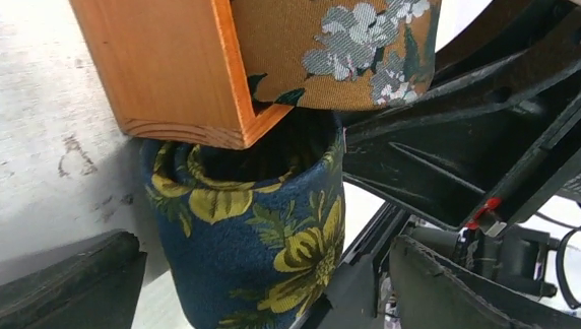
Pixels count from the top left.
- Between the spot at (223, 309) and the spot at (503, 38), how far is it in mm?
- 164 millimeters
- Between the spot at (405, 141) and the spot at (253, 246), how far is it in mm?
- 98 millimeters
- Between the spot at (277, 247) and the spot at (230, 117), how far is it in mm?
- 38 millimeters
